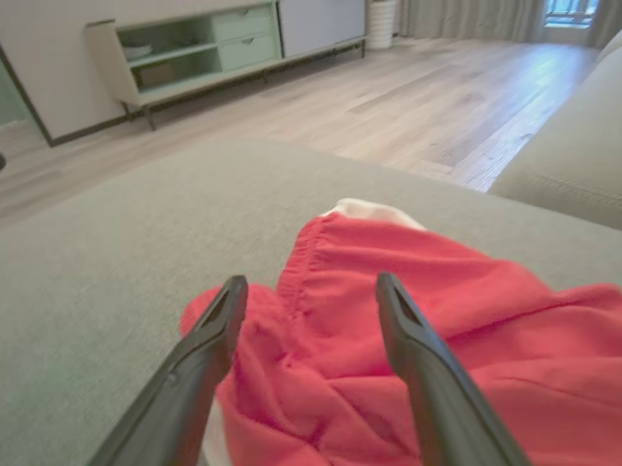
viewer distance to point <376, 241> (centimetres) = 19
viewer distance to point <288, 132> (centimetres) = 158
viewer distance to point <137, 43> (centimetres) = 172
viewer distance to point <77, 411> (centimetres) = 17
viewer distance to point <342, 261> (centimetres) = 19
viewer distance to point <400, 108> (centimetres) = 171
